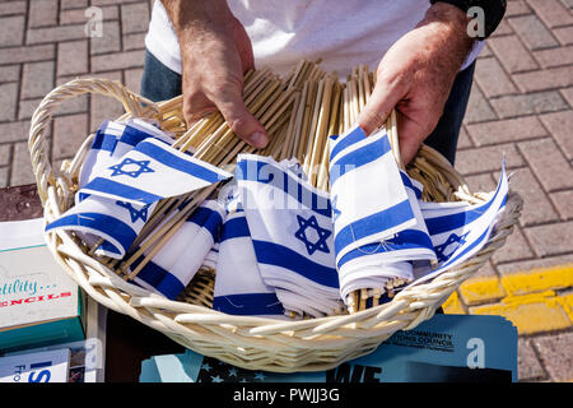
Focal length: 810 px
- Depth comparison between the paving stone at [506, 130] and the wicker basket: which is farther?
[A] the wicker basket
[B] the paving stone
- B
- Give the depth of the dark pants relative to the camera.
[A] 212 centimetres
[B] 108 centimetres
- B
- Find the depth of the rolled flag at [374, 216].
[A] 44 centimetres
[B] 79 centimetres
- B
